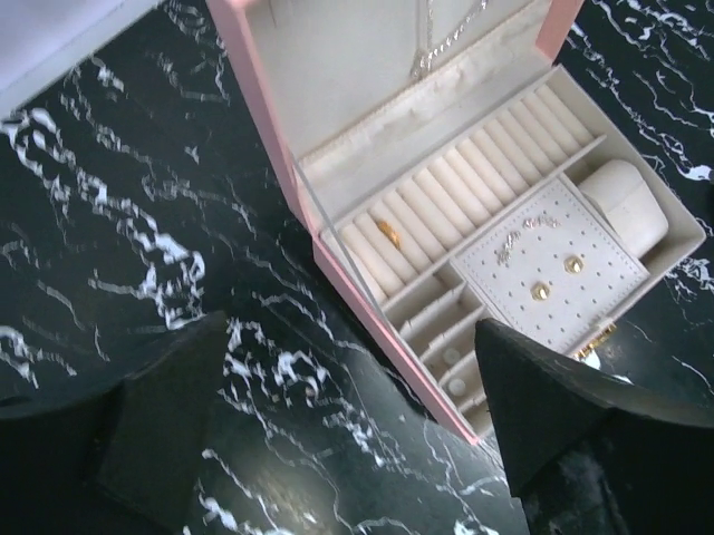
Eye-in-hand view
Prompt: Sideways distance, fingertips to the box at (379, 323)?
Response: For the box at (379, 323): 1.5 centimeters to the right.

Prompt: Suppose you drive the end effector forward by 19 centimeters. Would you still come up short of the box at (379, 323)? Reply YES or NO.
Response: NO

